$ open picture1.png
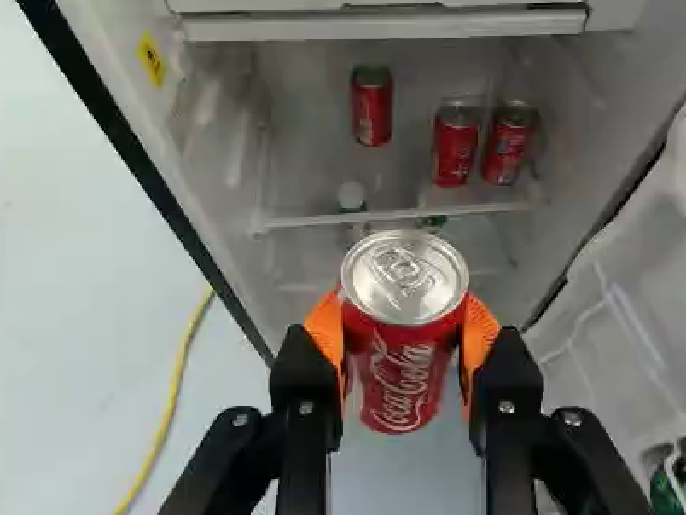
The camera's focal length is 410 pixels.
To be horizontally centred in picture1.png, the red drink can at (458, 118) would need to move left.
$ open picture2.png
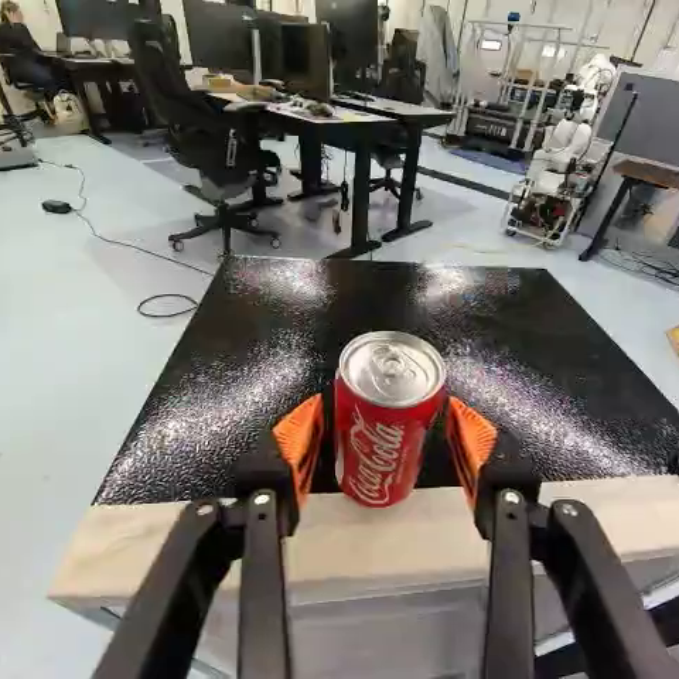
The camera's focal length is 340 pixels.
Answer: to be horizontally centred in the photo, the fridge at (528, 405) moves left.
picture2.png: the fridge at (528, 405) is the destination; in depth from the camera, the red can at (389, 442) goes farther
